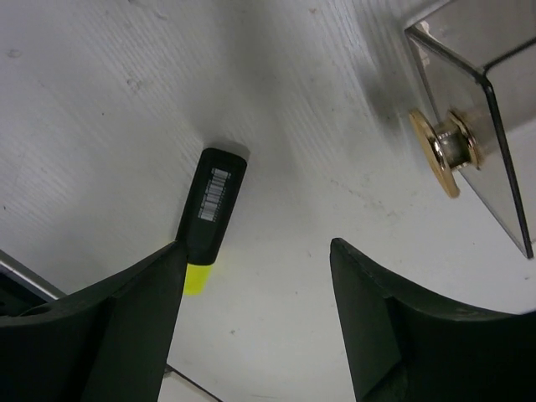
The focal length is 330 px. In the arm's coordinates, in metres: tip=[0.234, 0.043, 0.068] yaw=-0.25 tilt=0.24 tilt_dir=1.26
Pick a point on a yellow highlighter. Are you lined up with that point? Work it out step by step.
Yellow highlighter: at (220, 171)
Going straight down, the gripper lands at: (258, 188)
Offset right in the picture ≈ -0.019 m
Offset up in the picture ≈ 0.018 m
Picture right, in the arm's axes = (cos(yaw), sin(yaw)) = (cos(-0.25), sin(-0.25)) = (0.969, -0.247)
Picture up, in the arm's axes = (-sin(yaw), cos(yaw)) = (0.247, 0.969)
Move = offset right × picture right + offset up × picture up = -0.019 × (0.969, -0.247) + 0.018 × (0.247, 0.969) = (-0.014, 0.022) m
New position = tip + move = (0.234, 0.043) + (-0.014, 0.022) = (0.220, 0.065) m
Length of the move = √((-0.014)² + 0.022²) = 0.026 m
Lined up (within 0.02 m)? 0.026 ≥ 0.02, so no
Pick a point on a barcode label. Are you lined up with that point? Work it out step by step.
Barcode label: at (214, 192)
Going straight down, the gripper lands at: (258, 188)
Offset right in the picture ≈ -0.023 m
Offset up in the picture ≈ 0.006 m
Picture right, in the arm's axes = (cos(yaw), sin(yaw)) = (cos(-0.25), sin(-0.25)) = (0.969, -0.247)
Picture up, in the arm's axes = (-sin(yaw), cos(yaw)) = (0.247, 0.969)
Move = offset right × picture right + offset up × picture up = -0.023 × (0.969, -0.247) + 0.006 × (0.247, 0.969) = (-0.021, 0.011) m
New position = tip + move = (0.234, 0.043) + (-0.021, 0.011) = (0.213, 0.054) m
Length of the move = √((-0.021)² + 0.011²) = 0.024 m
Lined up (within 0.02 m)? 0.024 ≥ 0.02, so no
